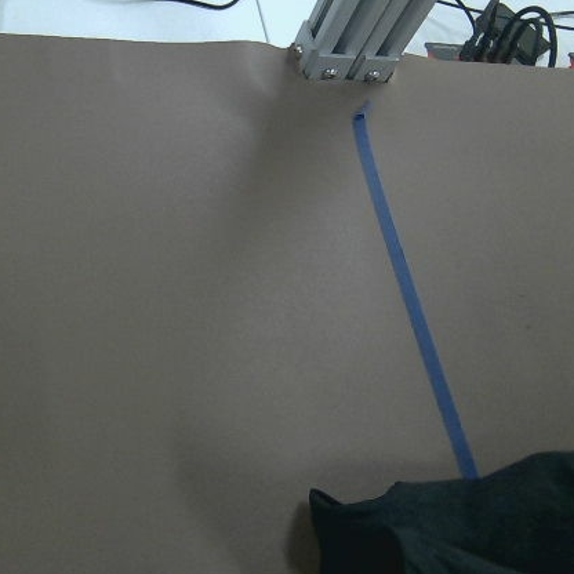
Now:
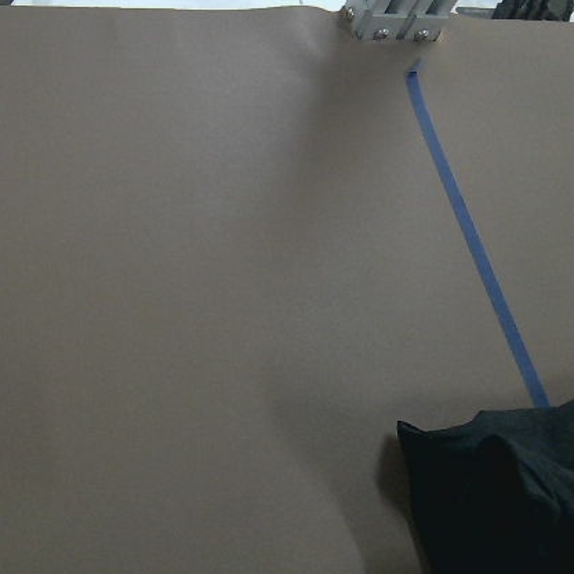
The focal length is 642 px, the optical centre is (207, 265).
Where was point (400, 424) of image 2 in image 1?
[313, 493]
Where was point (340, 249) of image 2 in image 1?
[267, 300]
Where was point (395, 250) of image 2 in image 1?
[325, 303]
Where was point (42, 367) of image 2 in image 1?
out of view
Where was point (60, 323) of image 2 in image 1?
out of view
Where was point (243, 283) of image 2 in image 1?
[160, 335]
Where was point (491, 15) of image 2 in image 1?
[458, 54]
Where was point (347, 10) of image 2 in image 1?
[295, 47]
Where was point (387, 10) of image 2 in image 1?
[334, 50]
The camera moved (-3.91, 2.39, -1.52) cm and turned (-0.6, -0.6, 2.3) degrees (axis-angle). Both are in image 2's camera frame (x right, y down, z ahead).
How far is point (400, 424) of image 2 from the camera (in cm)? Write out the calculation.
Same point in image 1: (313, 493)
Lens distortion: small
Corrected for the turn = (313, 493) rotated by (0.6, 0.6, -2.3) degrees = (328, 481)
Disparity in x = 328 − 400 = -72 px
Pixels from centre = 328 − 207 = 121 px
Depth = (focal length × move right − pixels from centre × move ahead) ÷ disparity = (642 × (-3.91) − 121 × (-1.52)) ÷ (-72) = (-2510.22 − (-183.92)) ÷ (-72) = -2326.3 ÷ (-72) = 32.3 cm
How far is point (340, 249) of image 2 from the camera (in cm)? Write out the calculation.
Same point in image 1: (267, 300)
Lens distortion: small
Corrected for the turn = (267, 300) rotated by (0.6, 0.6, -2.3) degrees = (275, 291)
Disparity in x = 275 − 340 = -65 px
Pixels from centre = 275 − 207 = 68 px
Depth = (focal length × move right − pixels from centre × move ahead) ÷ disparity = (642 × (-3.91) − 68 × (-1.52)) ÷ (-65) = (-2510.22 − (-103.36)) ÷ (-65) = -2406.86 ÷ (-65) = 37.0 cm
